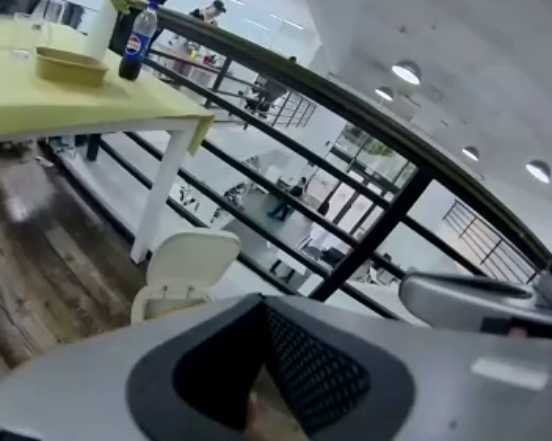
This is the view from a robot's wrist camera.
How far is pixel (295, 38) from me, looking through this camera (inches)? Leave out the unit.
163.3
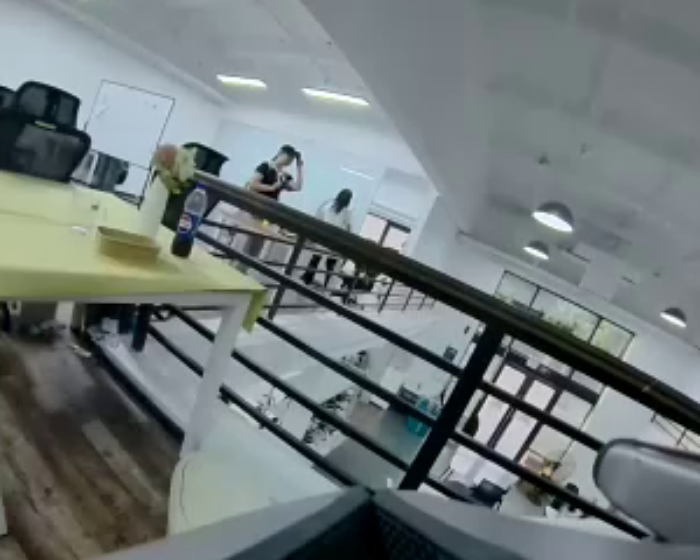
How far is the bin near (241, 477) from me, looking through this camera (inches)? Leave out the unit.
29.2
